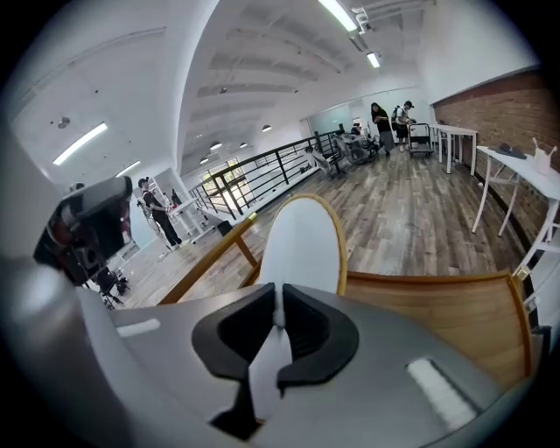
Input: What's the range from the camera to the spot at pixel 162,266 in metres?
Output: 2.15
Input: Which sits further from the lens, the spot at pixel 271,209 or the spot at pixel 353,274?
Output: spot at pixel 271,209
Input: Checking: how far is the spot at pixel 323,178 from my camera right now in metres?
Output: 2.95
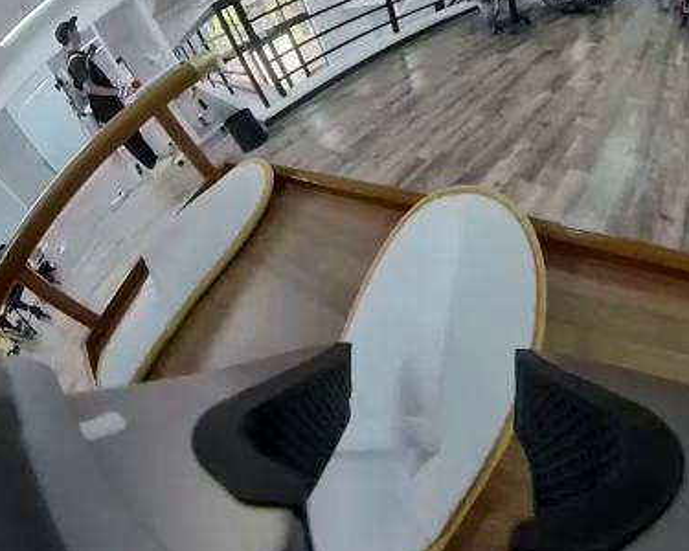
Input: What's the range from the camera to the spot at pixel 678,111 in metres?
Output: 0.58
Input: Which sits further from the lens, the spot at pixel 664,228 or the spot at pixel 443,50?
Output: spot at pixel 443,50
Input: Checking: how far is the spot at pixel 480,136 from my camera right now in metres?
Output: 1.10
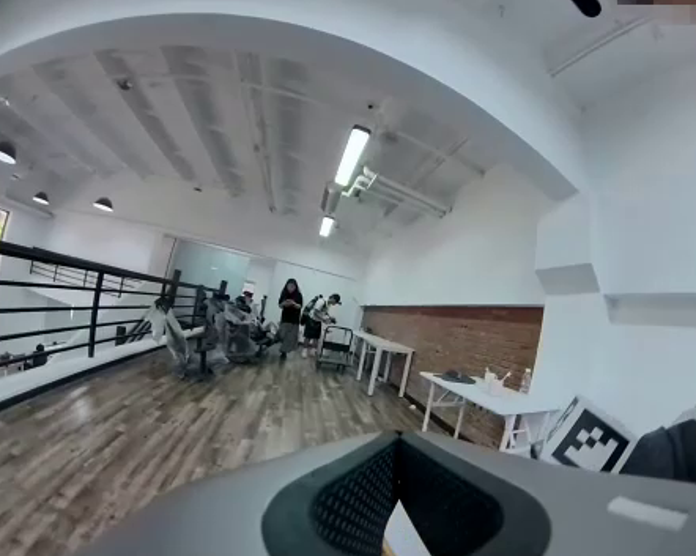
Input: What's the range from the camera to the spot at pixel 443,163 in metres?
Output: 2.77
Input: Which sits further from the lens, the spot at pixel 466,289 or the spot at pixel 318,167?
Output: spot at pixel 318,167
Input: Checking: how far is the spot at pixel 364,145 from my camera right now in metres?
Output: 2.47
